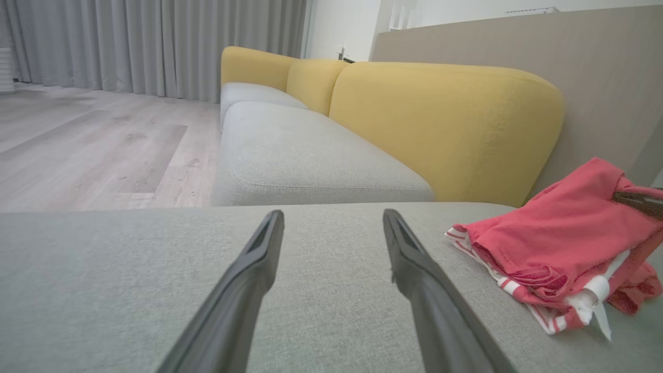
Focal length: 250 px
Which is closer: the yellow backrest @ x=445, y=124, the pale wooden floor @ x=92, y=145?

yellow backrest

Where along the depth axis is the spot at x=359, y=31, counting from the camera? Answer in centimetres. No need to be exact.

186

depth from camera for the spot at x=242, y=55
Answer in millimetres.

2381

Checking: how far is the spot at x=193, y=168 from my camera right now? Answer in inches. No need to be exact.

52

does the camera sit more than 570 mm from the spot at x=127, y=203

yep

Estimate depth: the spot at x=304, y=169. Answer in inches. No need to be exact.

23

